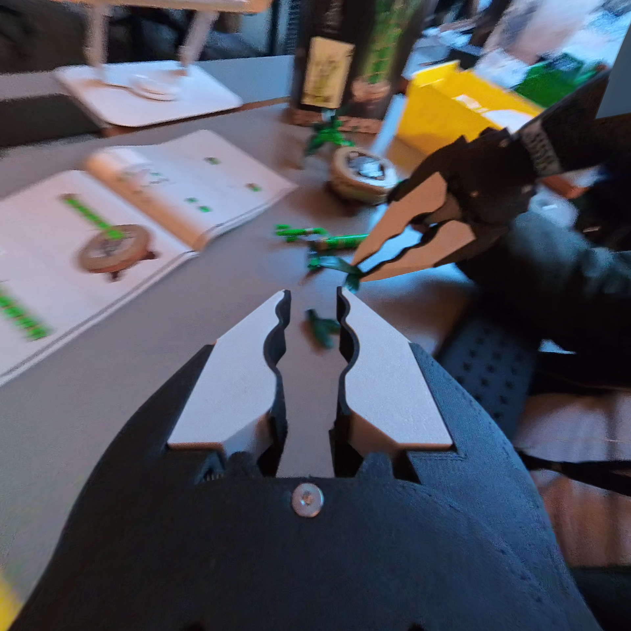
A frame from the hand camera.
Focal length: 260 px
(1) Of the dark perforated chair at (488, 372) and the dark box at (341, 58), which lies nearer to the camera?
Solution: the dark perforated chair
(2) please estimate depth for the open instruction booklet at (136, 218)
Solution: 0.288 m
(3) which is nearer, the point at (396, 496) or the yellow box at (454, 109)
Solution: the point at (396, 496)
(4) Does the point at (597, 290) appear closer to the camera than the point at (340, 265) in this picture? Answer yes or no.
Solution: no
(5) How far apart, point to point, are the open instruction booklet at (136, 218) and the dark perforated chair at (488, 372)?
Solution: 0.414 m
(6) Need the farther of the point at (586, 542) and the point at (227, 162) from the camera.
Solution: the point at (227, 162)
